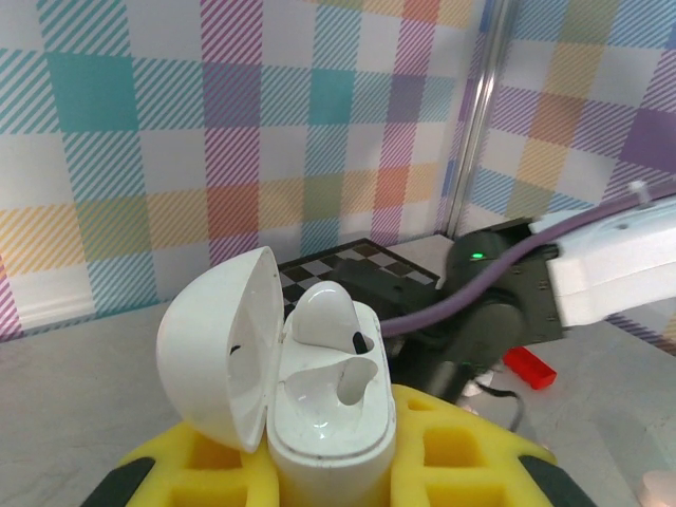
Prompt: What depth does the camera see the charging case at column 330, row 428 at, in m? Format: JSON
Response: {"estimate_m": 0.059}

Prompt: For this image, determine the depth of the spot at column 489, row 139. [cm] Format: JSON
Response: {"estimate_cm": 91.8}

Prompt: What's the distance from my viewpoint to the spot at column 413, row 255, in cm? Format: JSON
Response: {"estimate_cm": 87.5}

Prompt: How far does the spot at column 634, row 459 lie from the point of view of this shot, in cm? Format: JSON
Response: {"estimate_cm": 46.2}

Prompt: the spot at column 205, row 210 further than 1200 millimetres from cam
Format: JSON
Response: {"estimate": false}

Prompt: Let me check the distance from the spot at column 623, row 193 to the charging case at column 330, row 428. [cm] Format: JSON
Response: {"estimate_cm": 85.7}

